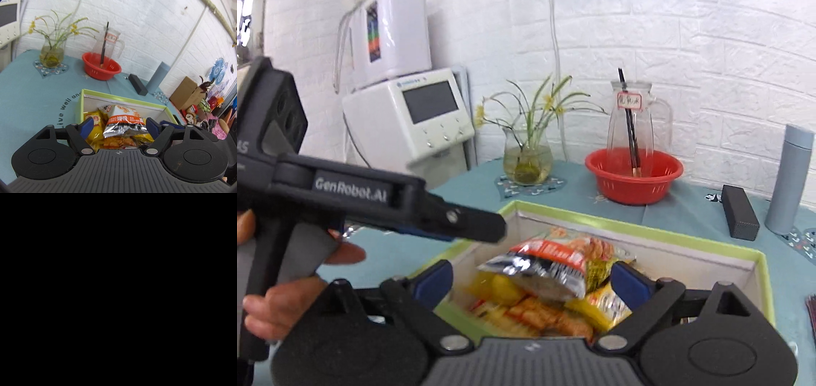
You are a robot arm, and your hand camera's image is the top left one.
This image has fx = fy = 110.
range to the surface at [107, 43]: 434 mm
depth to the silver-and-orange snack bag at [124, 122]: 202 mm
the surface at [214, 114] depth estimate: 1381 mm
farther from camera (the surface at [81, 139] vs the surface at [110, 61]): the surface at [110, 61]
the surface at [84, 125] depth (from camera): 108 mm
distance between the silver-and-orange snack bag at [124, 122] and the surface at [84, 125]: 106 mm
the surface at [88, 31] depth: 451 mm
